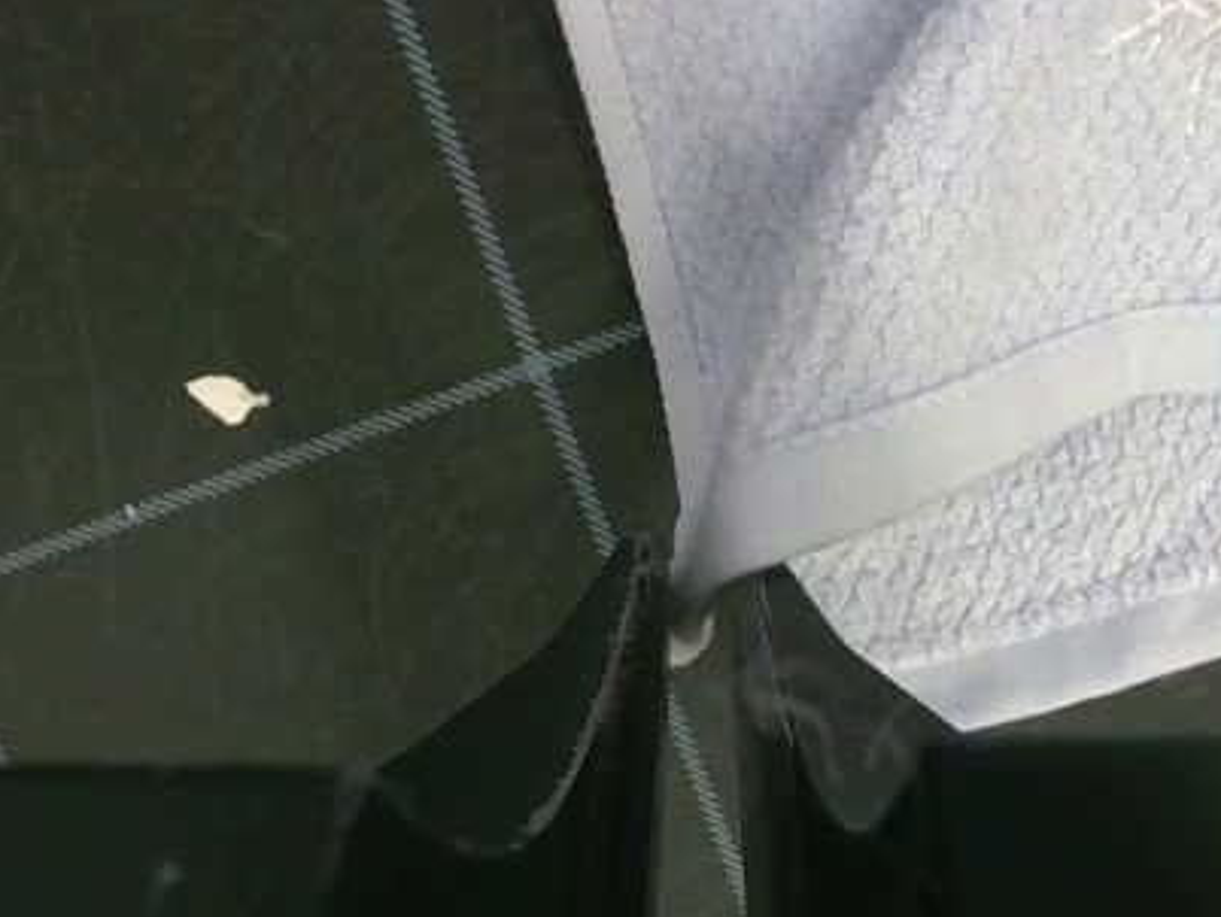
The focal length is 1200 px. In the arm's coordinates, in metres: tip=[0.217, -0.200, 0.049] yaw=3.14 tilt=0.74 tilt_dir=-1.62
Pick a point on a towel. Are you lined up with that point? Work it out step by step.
Towel: at (1082, 80)
Spot straight below the gripper: (693, 545)
Offset right in the image: about 0.054 m
Offset up in the image: about 0.065 m
Image right, in the arm's axes = (cos(yaw), sin(yaw)) = (cos(3.14), sin(3.14)) = (-1.000, 0.002)
Image up, in the arm's axes = (-sin(yaw), cos(yaw)) = (-0.002, -1.000)
Move = offset right * image right + offset up * image up = 0.054 * (-1.000, 0.002) + 0.065 * (-0.002, -1.000) = (-0.054, -0.065) m
New position = tip + move = (0.217, -0.200) + (-0.054, -0.065) = (0.163, -0.265) m
Length of the move = sqrt((-0.054)^2 + (-0.065)^2) = 0.085 m
Lined up (within 0.02 m)? 0.085 >= 0.02, so no
